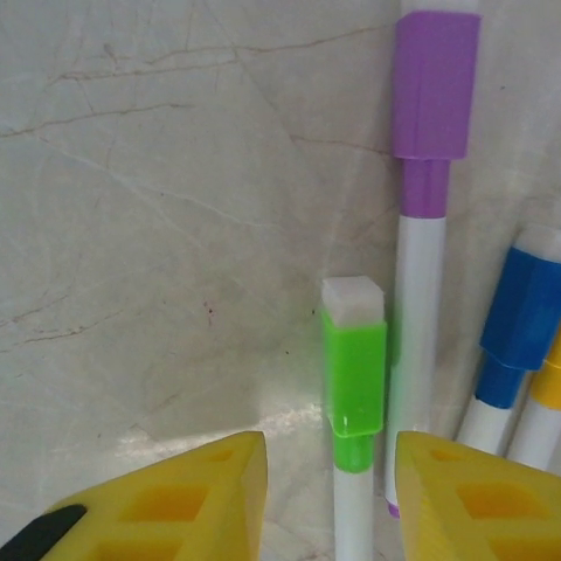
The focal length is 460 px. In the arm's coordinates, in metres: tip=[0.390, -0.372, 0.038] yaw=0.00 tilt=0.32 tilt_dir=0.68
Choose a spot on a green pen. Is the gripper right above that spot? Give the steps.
Green pen: pixel (353, 526)
Where the gripper would land: (322, 435)
Offset right in the image: about 0.008 m
Offset up in the image: about -0.026 m
Image right, in the arm's axes = (cos(yaw), sin(yaw)) = (cos(0.00), sin(0.00)) = (1.000, 0.000)
Image up, in the arm's axes = (-sin(yaw), cos(yaw)) = (0.000, 1.000)
Move = offset right * image right + offset up * image up = 0.008 * (1.000, 0.000) + (-0.026) * (0.000, 1.000) = (0.008, -0.026) m
Goal = tip + move = (0.390, -0.372) + (0.008, -0.026) = (0.398, -0.398) m
Length of the move = sqrt(0.008^2 + (-0.026)^2) = 0.027 m
Lined up (within 0.02 m)? 0.027 >= 0.02, so no
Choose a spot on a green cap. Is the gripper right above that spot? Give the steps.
Green cap: pixel (353, 379)
Where the gripper would land: (322, 435)
Offset right in the image: about 0.005 m
Offset up in the image: about 0.016 m
Image right, in the arm's axes = (cos(yaw), sin(yaw)) = (cos(0.00), sin(0.00)) = (1.000, 0.000)
Image up, in the arm's axes = (-sin(yaw), cos(yaw)) = (0.000, 1.000)
Move = offset right * image right + offset up * image up = 0.005 * (1.000, 0.000) + 0.016 * (0.000, 1.000) = (0.005, 0.016) m
Goal = tip + move = (0.390, -0.372) + (0.005, 0.016) = (0.395, -0.356) m
Length of the move = sqrt(0.005^2 + 0.016^2) = 0.017 m
Lined up (within 0.02 m)? 0.017 < 0.02, so yes
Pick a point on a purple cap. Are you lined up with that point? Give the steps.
Purple cap: pixel (434, 83)
Where the gripper would land: (322, 435)
Offset right in the image: about 0.018 m
Offset up in the image: about 0.070 m
Image right, in the arm's axes = (cos(yaw), sin(yaw)) = (cos(0.00), sin(0.00)) = (1.000, 0.000)
Image up, in the arm's axes = (-sin(yaw), cos(yaw)) = (0.000, 1.000)
Move = offset right * image right + offset up * image up = 0.018 * (1.000, 0.000) + 0.070 * (0.000, 1.000) = (0.018, 0.070) m
Goal = tip + move = (0.390, -0.372) + (0.018, 0.070) = (0.408, -0.302) m
Length of the move = sqrt(0.018^2 + 0.070^2) = 0.072 m
Lined up (within 0.02 m)? 0.072 >= 0.02, so no
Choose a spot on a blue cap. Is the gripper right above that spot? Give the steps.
Blue cap: pixel (530, 311)
Where the gripper would land: (322, 435)
Offset right in the image: about 0.043 m
Offset up in the image: about 0.027 m
Image right, in the arm's axes = (cos(yaw), sin(yaw)) = (cos(0.00), sin(0.00)) = (1.000, 0.000)
Image up, in the arm's axes = (-sin(yaw), cos(yaw)) = (0.000, 1.000)
Move = offset right * image right + offset up * image up = 0.043 * (1.000, 0.000) + 0.027 * (0.000, 1.000) = (0.043, 0.027) m
Goal = tip + move = (0.390, -0.372) + (0.043, 0.027) = (0.433, -0.345) m
Length of the move = sqrt(0.043^2 + 0.027^2) = 0.051 m
Lined up (within 0.02 m)? 0.051 >= 0.02, so no
